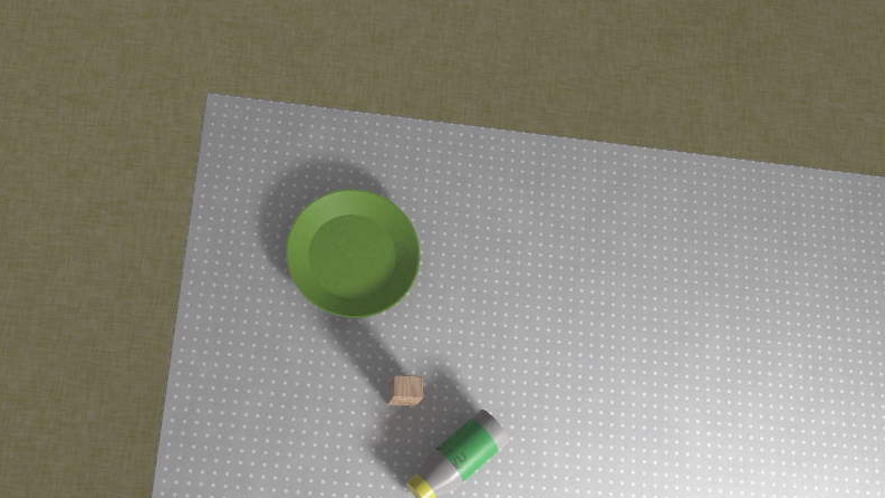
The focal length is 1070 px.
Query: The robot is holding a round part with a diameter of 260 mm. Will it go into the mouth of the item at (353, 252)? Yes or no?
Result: no
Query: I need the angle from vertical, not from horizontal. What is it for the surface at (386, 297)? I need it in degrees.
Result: 59
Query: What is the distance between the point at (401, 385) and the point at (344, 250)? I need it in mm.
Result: 168
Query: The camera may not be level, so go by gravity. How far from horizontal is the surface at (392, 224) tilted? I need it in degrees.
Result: 31
